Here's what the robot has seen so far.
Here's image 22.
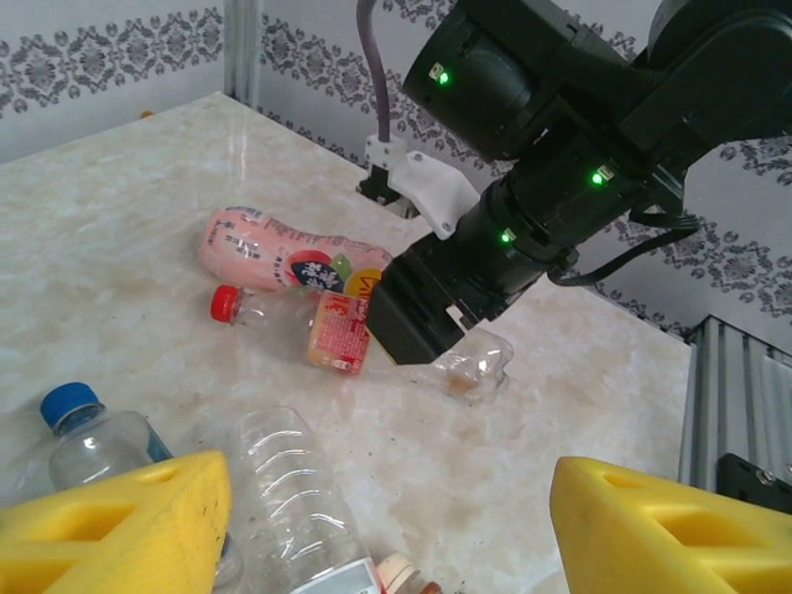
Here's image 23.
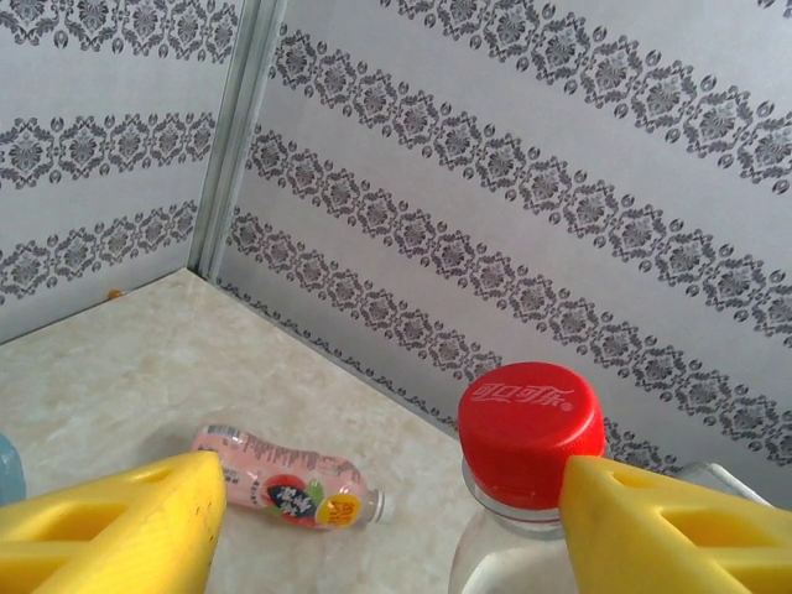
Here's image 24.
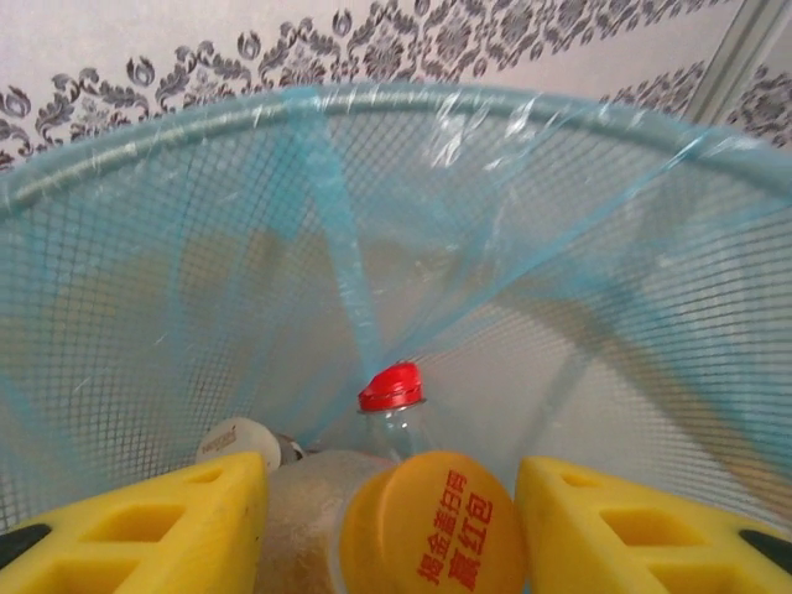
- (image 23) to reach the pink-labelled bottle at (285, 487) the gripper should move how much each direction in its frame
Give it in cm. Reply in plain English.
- Looks like 9.7 cm to the left, 28.0 cm down and 25.7 cm forward.
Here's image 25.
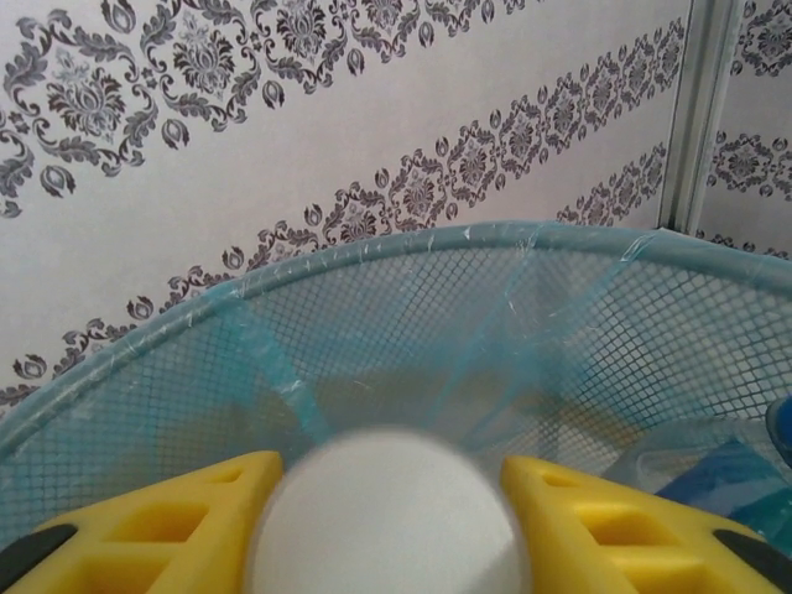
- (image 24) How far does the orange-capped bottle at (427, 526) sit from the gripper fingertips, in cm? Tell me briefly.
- Around 2.0 cm, I'd say.
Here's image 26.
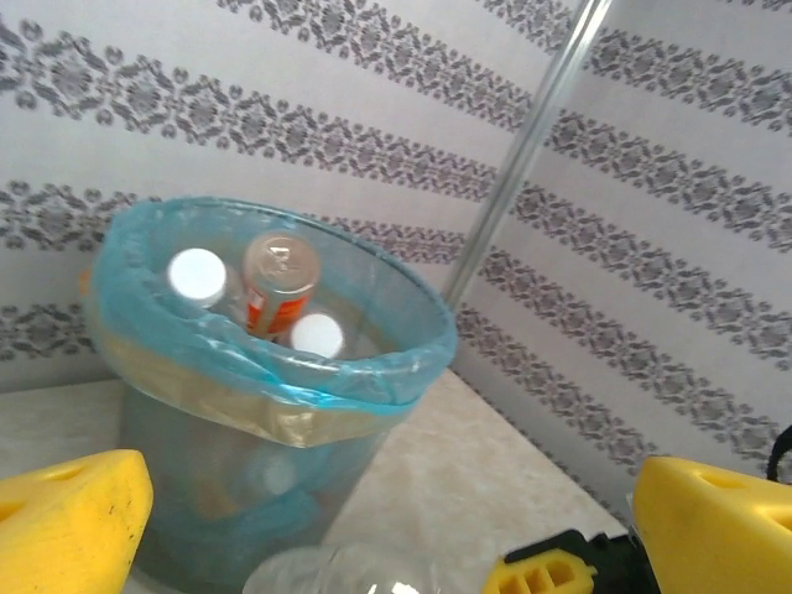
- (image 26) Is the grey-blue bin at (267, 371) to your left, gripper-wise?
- Yes
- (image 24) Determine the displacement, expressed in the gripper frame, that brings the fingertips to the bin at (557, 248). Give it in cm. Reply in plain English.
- About 5.7 cm to the right, 1.5 cm up and 9.0 cm forward.
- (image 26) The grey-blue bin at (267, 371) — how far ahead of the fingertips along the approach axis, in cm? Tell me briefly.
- 16.2 cm from the fingertips.
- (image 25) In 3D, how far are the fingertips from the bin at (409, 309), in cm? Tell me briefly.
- About 8.8 cm from the bin at (409, 309).
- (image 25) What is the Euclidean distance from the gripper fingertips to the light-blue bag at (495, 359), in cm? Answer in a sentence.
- It measures 9.8 cm.
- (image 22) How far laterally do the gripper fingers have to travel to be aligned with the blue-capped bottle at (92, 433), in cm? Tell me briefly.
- Roughly 18.0 cm to the left.
